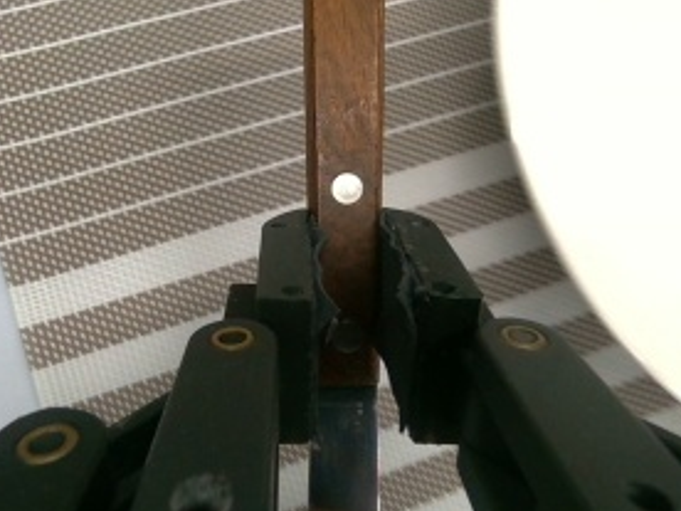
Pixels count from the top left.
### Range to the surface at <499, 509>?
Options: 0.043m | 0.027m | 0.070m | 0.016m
0.070m

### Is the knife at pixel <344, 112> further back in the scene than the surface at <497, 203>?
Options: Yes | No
No

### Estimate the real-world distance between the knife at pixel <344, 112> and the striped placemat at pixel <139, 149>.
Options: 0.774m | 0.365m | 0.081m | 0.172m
0.081m

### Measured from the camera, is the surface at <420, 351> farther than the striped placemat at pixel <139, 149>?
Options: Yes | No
No

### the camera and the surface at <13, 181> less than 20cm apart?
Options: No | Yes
Yes

